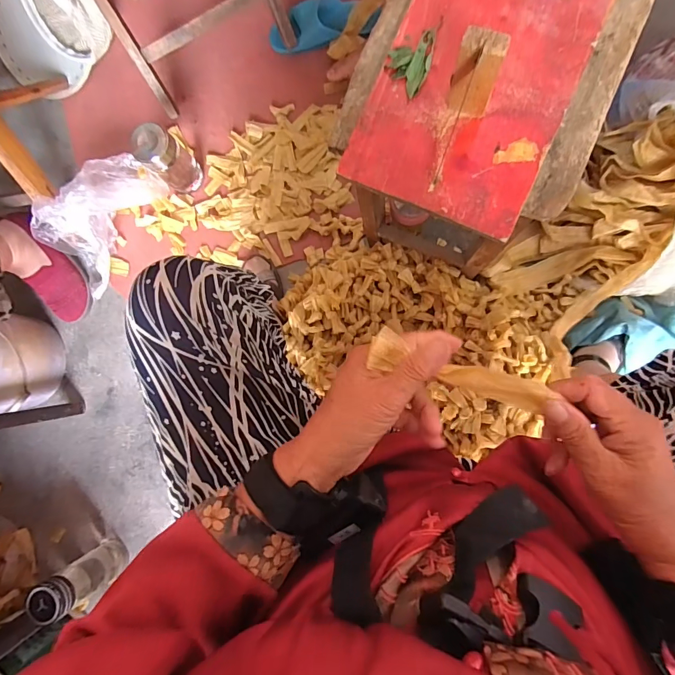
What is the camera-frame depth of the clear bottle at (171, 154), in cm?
78.8
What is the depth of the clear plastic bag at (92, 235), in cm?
79.2
